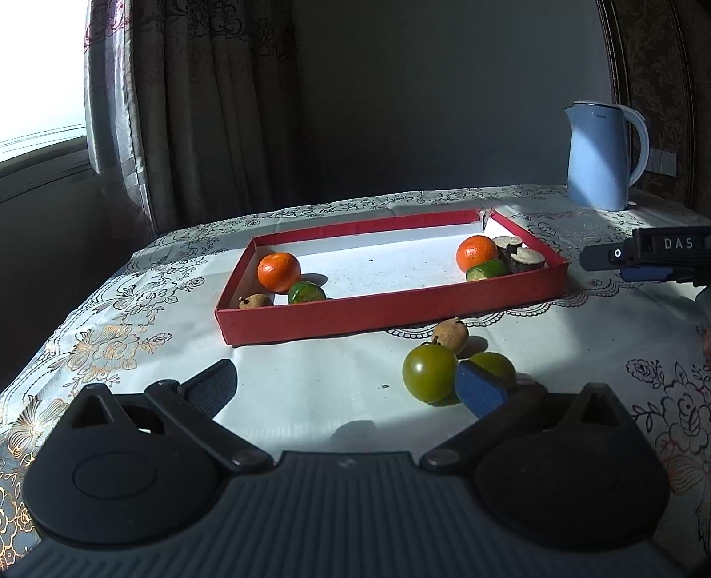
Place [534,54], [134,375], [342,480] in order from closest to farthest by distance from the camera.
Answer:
[342,480] < [134,375] < [534,54]

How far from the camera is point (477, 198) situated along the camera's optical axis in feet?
2.074

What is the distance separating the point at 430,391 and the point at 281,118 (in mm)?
1216

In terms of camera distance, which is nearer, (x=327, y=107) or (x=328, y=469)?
(x=328, y=469)

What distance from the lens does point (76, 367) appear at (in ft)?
0.776

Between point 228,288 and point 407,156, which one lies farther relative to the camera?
point 407,156

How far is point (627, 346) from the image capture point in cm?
19.0

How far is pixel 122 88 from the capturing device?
52.8 cm

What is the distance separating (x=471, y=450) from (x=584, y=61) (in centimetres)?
153.5

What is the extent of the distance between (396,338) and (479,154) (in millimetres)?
1289

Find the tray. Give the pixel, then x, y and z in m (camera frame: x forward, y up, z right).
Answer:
[391, 307], at (0.251, -0.019, 0.034)

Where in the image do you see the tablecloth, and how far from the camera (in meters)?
(311, 382), 0.217 meters

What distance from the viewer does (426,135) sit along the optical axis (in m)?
1.267

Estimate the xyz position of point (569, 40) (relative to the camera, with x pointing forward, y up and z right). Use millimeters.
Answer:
(876, 1027, 949)

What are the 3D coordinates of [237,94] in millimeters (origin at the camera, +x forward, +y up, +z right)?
(843, 564, -331)

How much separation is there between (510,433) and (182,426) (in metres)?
0.082

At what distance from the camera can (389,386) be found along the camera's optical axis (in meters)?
0.207

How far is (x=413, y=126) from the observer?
4.124ft

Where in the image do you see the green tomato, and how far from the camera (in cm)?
[429,373], 17.7 cm

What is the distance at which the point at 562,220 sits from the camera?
46.8cm
